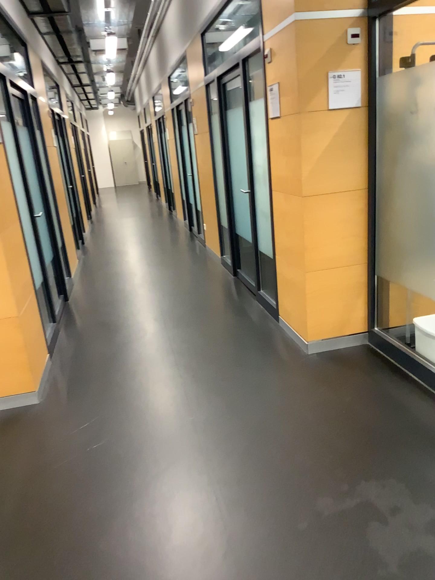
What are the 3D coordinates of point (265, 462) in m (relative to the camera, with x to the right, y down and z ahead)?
(0.23, 0.84, 2.25)

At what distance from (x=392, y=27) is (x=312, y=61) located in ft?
1.82

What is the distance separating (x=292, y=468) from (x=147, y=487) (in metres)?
0.66

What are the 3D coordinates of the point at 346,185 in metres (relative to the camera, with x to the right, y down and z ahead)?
(0.83, -0.62, 3.06)

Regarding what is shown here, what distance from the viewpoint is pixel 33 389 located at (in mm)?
3055

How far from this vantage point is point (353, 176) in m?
3.05

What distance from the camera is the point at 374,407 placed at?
2.62m

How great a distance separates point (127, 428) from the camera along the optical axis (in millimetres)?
2637

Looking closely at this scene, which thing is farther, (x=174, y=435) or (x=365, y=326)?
(x=365, y=326)

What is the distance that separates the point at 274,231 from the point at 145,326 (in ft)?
4.82

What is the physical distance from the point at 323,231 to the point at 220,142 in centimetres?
225

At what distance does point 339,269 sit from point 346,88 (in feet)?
3.72

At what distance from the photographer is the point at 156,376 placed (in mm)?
3197

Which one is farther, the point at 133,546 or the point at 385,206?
the point at 385,206

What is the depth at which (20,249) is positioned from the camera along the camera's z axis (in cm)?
304

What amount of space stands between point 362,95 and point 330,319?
1.45 meters

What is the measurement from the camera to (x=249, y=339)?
3.66 m

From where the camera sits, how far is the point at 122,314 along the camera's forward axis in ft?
14.4

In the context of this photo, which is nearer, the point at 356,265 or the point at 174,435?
the point at 174,435

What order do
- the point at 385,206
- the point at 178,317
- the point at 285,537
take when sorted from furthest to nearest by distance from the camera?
1. the point at 178,317
2. the point at 385,206
3. the point at 285,537

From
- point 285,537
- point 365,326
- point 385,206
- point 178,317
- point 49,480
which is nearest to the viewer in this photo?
point 285,537

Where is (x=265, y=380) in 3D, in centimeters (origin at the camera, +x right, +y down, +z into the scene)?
(31, 61, 302)

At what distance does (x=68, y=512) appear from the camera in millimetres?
2053
